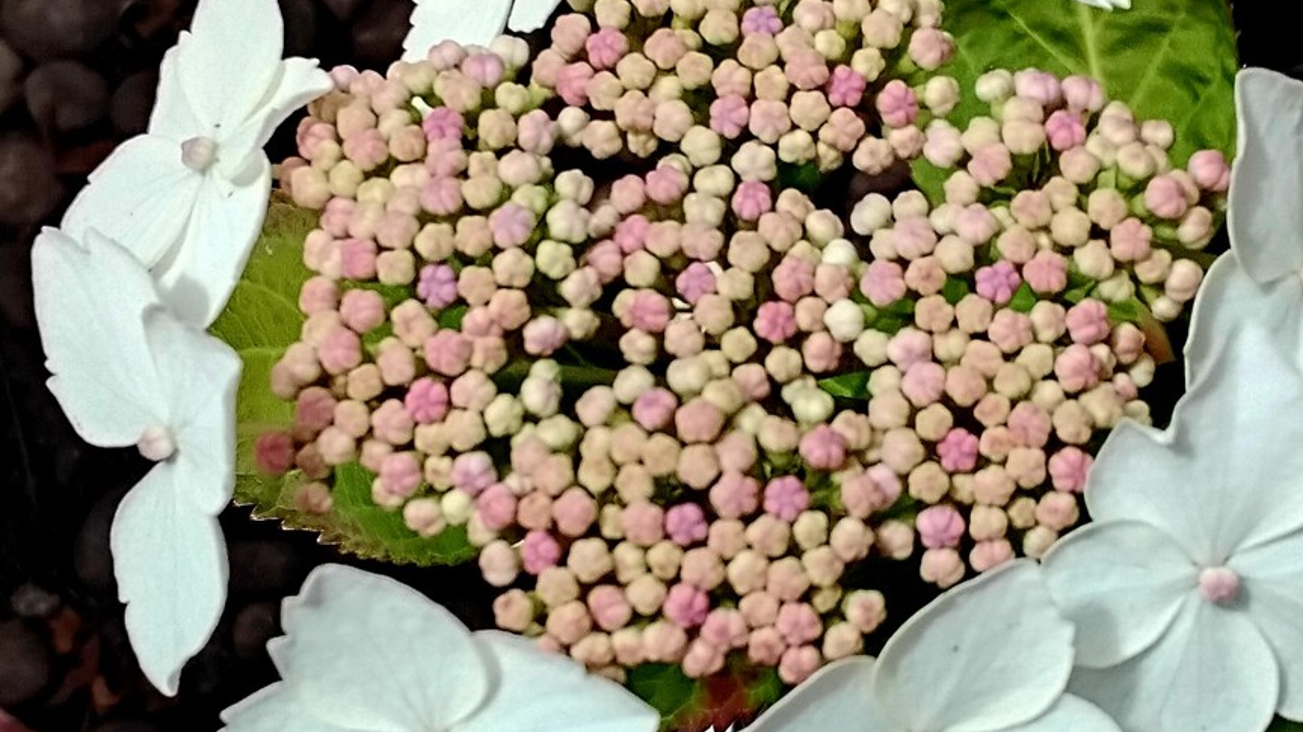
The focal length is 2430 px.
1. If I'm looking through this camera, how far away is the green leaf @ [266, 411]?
0.220 m.
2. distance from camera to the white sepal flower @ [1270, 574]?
0.184 m.
